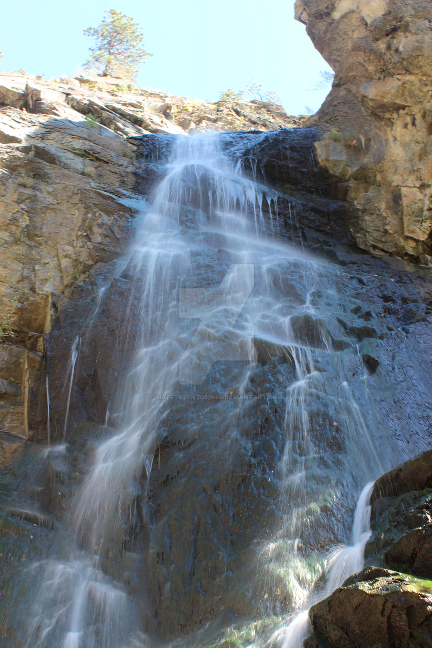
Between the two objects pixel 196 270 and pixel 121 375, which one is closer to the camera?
pixel 121 375

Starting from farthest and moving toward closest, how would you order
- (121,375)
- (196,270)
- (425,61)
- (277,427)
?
(425,61), (196,270), (121,375), (277,427)

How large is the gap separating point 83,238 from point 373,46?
8.05 meters

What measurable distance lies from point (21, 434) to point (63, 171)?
5.14 meters

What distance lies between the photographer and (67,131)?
33.6 ft

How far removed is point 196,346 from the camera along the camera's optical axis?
22.0ft

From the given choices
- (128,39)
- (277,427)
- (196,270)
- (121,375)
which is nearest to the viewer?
(277,427)

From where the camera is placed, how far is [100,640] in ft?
14.7

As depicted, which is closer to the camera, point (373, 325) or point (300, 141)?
point (373, 325)

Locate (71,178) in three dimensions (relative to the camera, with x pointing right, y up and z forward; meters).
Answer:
(-2.82, 2.85, 9.02)

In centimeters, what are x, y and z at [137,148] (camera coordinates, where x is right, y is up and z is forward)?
(-192, 429, 1128)

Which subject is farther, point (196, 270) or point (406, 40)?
point (406, 40)

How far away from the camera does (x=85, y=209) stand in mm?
8625

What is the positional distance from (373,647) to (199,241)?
7.17m

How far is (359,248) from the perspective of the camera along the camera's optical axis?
34.1 feet

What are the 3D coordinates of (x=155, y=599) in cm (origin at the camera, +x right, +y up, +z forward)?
(-61, -279, 466)

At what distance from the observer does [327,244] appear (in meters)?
10.2

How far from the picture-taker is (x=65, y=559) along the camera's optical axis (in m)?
5.18

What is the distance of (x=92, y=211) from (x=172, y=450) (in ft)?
16.8

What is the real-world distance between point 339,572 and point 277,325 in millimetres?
3723

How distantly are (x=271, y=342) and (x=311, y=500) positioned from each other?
7.46 ft

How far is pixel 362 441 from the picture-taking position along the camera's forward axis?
5.59 m

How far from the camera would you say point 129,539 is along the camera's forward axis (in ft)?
17.0
